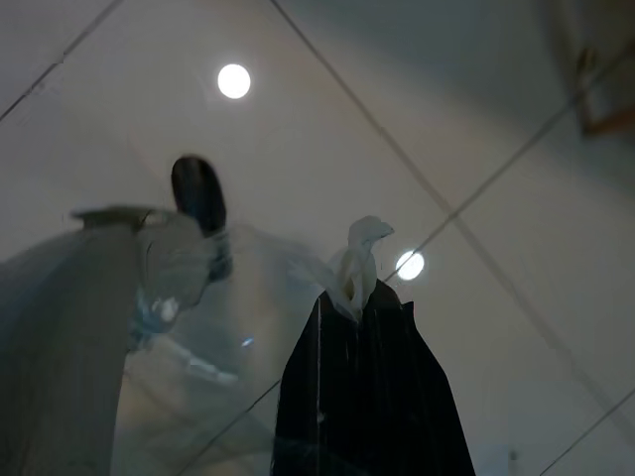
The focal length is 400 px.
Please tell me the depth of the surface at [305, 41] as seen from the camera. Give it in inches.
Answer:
23.9 inches.
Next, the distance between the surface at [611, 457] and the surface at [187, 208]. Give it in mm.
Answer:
1050 millimeters.
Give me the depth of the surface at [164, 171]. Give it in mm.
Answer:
604 millimeters.
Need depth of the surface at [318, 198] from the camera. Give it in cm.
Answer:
63.5 centimeters.
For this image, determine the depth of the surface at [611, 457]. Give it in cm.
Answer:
89.7 centimeters.
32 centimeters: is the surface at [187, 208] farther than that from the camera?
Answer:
Yes.
